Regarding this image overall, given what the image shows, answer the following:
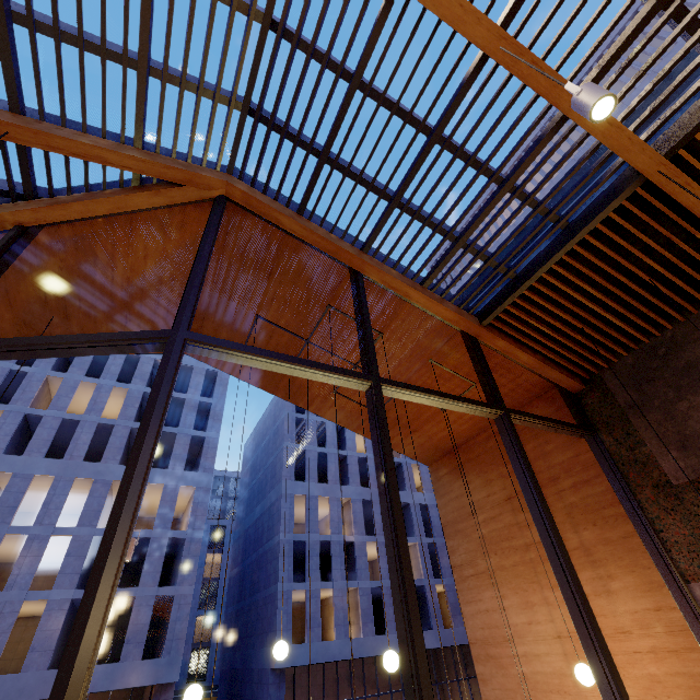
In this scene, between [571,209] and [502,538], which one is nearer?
[571,209]

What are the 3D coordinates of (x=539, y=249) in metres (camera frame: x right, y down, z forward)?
(2.59, -1.37, 4.78)

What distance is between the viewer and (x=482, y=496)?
7.06 meters

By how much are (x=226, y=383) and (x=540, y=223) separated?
29.4 metres

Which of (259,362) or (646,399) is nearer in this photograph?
(259,362)

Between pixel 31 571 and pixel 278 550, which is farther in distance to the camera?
pixel 278 550

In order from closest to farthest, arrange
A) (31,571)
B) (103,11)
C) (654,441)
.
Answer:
(103,11) < (654,441) < (31,571)

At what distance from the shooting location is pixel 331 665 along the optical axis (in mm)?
28250

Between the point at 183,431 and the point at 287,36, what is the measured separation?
27126mm

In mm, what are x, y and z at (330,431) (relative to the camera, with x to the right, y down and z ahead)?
(-1767, 7523, 32312)

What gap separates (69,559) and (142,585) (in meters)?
4.15

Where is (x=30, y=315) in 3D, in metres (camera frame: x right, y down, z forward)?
(-5.01, -0.54, 5.48)

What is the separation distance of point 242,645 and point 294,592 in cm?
745

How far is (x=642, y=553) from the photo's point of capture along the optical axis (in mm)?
4609

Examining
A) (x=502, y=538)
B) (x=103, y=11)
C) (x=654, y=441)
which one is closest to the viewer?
(x=103, y=11)

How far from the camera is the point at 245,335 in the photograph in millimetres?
6789

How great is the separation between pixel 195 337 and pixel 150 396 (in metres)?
0.66

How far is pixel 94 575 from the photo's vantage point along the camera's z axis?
191 cm

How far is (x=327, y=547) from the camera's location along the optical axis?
92.3 ft

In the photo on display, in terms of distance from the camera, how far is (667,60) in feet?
49.1

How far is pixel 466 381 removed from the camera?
258 inches

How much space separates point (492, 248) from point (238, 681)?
34.9m

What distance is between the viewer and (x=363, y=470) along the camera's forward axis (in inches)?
1377
